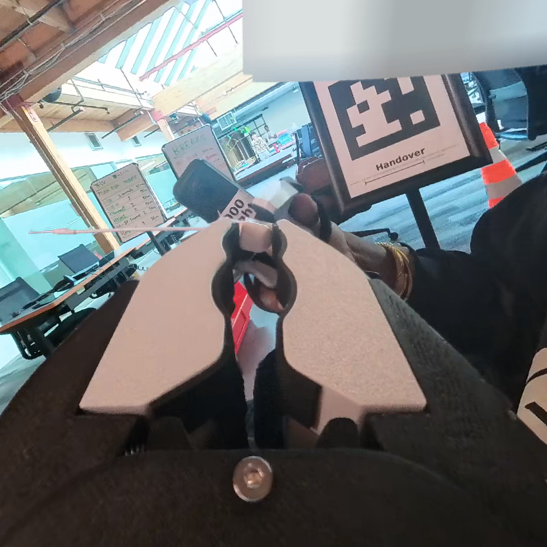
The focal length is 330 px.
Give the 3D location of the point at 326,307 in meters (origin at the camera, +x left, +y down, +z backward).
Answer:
(-0.013, 0.008, -0.087)

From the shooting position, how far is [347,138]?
0.61 m

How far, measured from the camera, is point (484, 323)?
1.108ft

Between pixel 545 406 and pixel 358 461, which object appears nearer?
pixel 358 461

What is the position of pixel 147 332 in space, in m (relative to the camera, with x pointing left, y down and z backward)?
(0.030, 0.013, -0.078)

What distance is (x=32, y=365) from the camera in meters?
3.97

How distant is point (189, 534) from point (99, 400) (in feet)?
0.10

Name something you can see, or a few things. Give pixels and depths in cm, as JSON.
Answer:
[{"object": "orange cone", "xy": [498, 173], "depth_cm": 127.2}, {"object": "thin white rod", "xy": [159, 229], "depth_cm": 122.8}, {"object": "framed marker sign", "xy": [388, 130], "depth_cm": 58.5}]

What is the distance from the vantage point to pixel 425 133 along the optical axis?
567 millimetres

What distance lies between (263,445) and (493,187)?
4.513 feet

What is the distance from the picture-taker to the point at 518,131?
2062 mm

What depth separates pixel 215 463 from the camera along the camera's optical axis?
5.3cm

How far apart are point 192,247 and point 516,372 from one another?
334 millimetres

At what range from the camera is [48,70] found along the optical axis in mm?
3800

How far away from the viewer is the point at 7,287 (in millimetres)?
2869

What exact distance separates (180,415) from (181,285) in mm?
35
